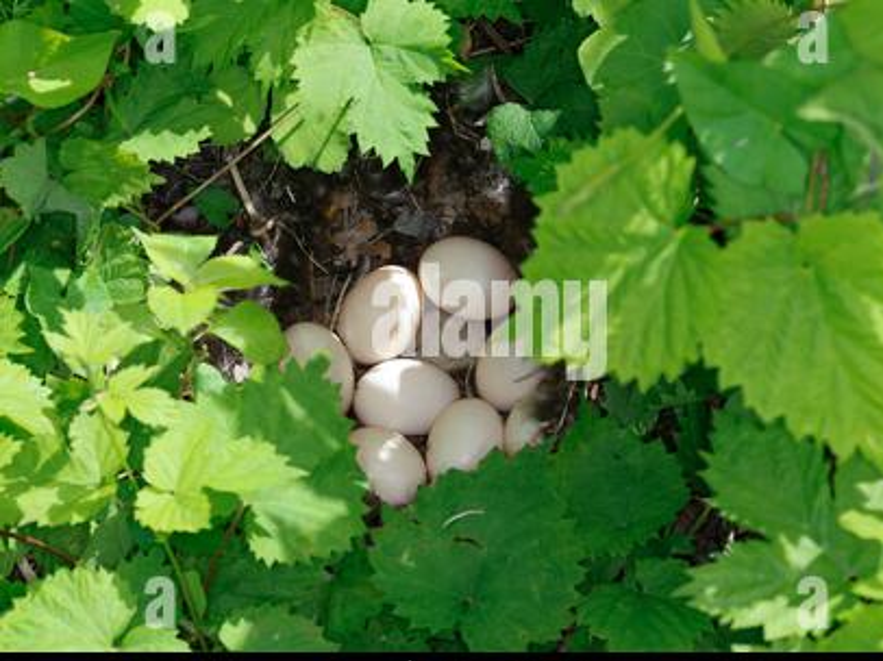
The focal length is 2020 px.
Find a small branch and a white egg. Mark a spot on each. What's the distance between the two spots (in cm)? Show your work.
Small branch: at (225, 168), depth ≈ 120.1 cm
White egg: at (403, 396), depth ≈ 117.8 cm
Offset in the image plane ≈ 17.2 cm
Depth offset = 120.1 − 117.8 = 2.3 cm
Distance = √(offset in the image plane² + depth offset²) = √(17.2² + 2.3²) = 17.4 cm
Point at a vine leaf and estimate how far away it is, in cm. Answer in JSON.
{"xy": [825, 329], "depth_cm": 89.2}
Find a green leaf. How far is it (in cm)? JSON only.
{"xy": [629, 253], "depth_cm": 91.3}
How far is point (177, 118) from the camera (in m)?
1.143
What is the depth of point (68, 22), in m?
1.133
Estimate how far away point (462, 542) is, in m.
1.085
